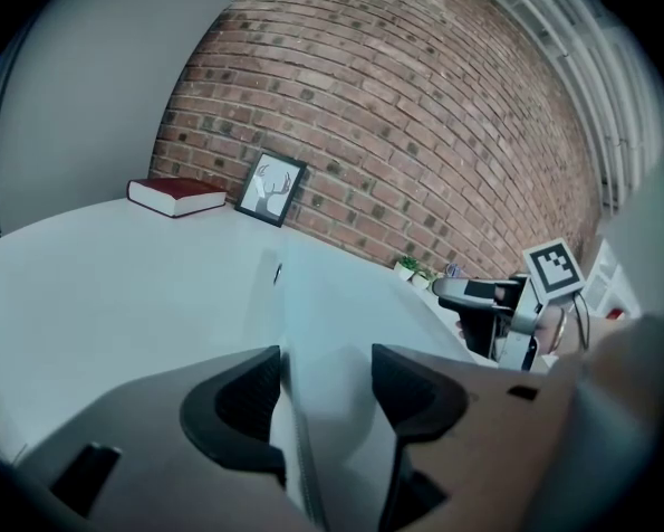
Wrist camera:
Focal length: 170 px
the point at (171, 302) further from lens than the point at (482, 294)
nope
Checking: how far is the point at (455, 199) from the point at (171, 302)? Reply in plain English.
A straight line from the point at (455, 199) to the point at (171, 302) would be 795 mm long.
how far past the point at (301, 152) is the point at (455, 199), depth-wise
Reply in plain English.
Compared with the point at (301, 152), the point at (455, 199) is farther from the lens by 77 mm.
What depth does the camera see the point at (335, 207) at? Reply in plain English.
The range from the camera to the point at (335, 207) is 525 mm.
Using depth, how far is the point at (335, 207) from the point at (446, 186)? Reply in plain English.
A string stretched from the point at (335, 207) to the point at (446, 186) would measure 412 mm.
